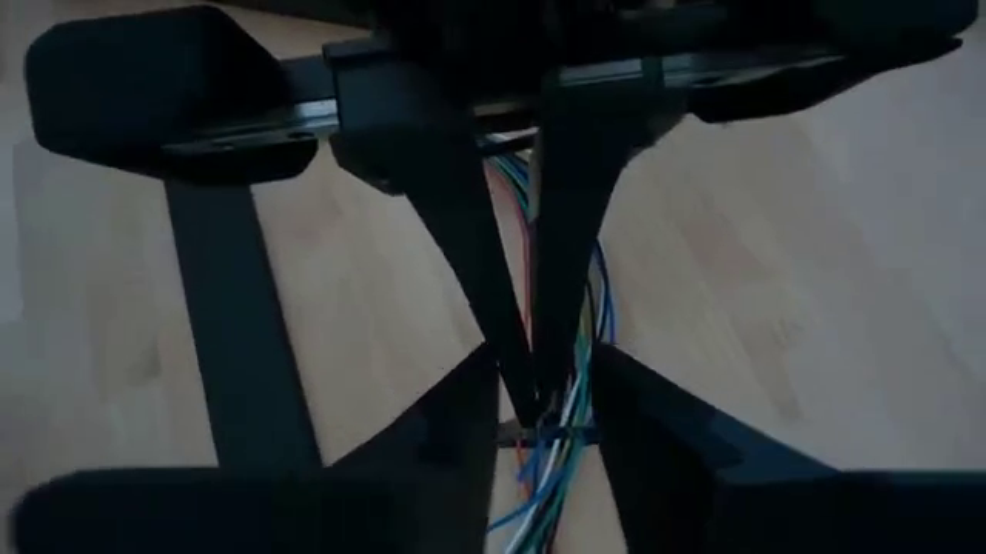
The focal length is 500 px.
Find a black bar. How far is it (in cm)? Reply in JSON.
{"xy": [265, 440], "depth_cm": 27.3}
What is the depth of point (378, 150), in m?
0.11
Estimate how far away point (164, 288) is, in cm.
31.0
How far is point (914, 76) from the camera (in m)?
0.28
